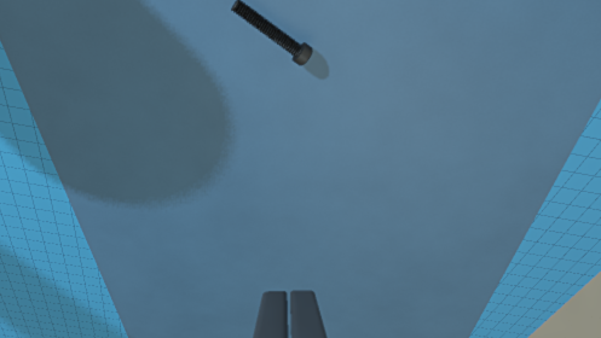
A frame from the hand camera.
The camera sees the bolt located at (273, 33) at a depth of 20.1 cm.
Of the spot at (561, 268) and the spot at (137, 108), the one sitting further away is the spot at (561, 268).
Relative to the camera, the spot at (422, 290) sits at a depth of 33.2 cm.
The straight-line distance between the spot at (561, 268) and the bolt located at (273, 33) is 23.7 cm.
